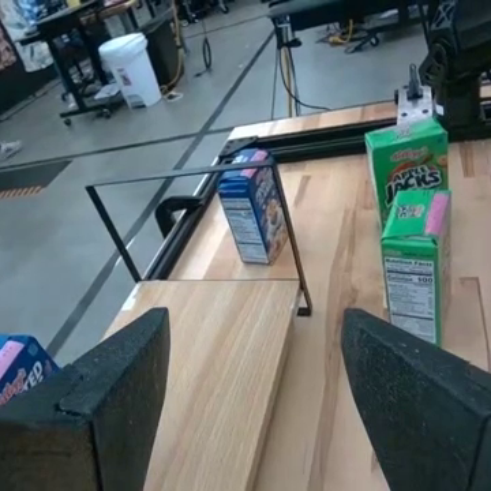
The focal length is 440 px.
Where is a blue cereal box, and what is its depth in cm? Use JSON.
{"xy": [11, 363], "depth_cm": 28.4}
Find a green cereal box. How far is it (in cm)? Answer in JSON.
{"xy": [405, 145], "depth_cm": 44.1}
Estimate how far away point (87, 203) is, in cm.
295.1
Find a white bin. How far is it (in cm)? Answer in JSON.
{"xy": [123, 49], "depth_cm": 395.4}
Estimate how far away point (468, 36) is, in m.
0.531
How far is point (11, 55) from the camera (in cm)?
527.9
